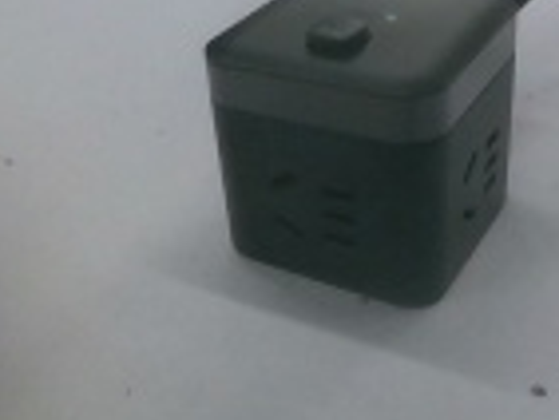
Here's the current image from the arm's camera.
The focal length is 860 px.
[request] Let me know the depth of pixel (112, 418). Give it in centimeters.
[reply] 18 centimeters
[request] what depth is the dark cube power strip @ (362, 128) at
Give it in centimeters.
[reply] 18 centimeters
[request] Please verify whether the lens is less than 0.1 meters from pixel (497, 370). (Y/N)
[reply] N
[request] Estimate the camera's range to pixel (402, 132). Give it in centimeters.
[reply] 18 centimeters
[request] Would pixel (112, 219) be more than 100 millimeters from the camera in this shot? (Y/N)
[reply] Y
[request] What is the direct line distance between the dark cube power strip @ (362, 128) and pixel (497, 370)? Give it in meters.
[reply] 0.06 meters
